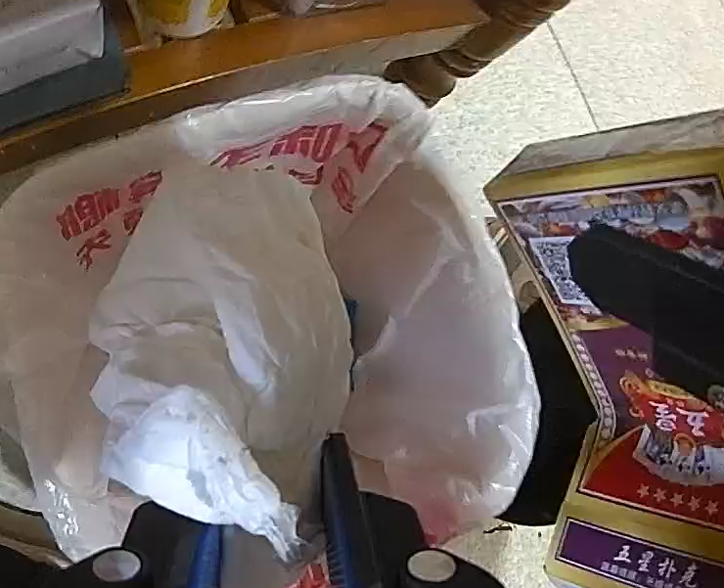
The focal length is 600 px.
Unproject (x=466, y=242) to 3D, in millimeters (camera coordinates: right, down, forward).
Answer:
(51, -25, 289)

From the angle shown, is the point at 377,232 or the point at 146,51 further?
the point at 377,232

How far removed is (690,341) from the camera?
0.081m

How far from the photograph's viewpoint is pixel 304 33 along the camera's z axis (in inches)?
12.67

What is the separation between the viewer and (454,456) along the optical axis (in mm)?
309

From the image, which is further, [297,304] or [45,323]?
[45,323]

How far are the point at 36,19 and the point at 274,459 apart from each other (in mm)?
210

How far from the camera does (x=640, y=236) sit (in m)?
0.094

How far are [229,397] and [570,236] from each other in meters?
0.068

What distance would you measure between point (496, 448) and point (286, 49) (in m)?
0.242

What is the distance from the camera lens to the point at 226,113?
0.812 ft

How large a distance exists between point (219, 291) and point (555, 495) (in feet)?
1.059

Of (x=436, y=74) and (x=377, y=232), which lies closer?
(x=377, y=232)

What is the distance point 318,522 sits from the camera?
10.3cm

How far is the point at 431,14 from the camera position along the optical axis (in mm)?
358

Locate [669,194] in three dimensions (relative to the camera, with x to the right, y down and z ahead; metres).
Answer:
(0.049, -0.015, 0.084)

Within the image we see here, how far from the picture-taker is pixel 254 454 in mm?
103
